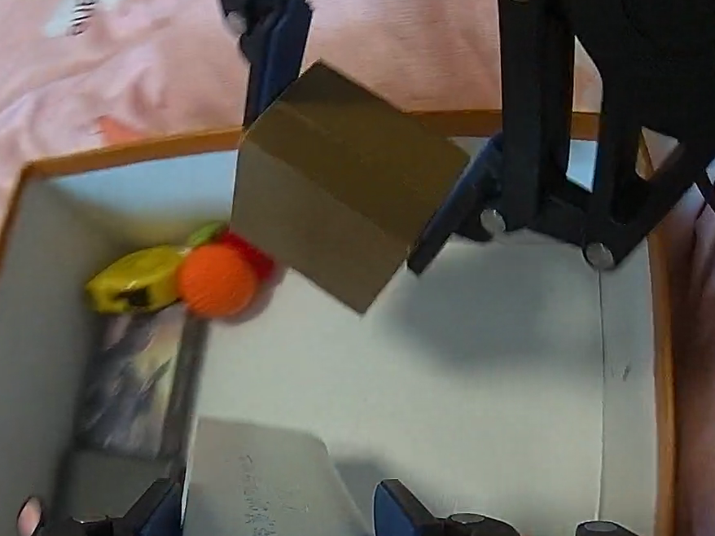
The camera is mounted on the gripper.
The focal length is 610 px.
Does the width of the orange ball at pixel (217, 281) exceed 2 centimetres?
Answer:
yes
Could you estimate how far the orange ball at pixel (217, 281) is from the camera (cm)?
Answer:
I'd estimate 31.7 centimetres.
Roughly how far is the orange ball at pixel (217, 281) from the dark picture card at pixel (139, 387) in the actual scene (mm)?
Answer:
I'd say 73 millimetres.
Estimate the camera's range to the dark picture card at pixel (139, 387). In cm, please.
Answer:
It's roughly 32.8 centimetres from the lens.
